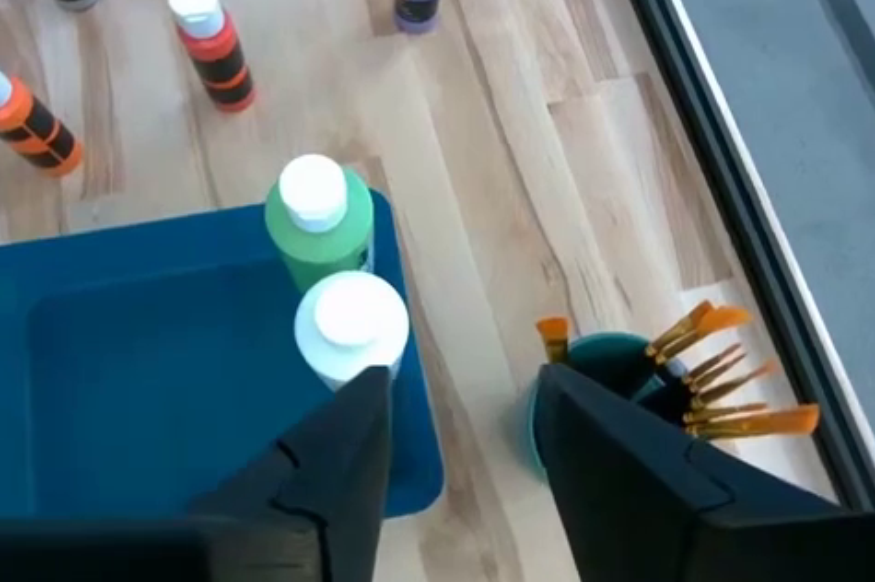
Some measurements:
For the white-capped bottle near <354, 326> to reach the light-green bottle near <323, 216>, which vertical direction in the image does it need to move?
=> up
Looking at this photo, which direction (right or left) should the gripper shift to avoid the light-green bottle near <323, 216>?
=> right
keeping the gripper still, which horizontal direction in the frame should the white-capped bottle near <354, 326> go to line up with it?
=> right
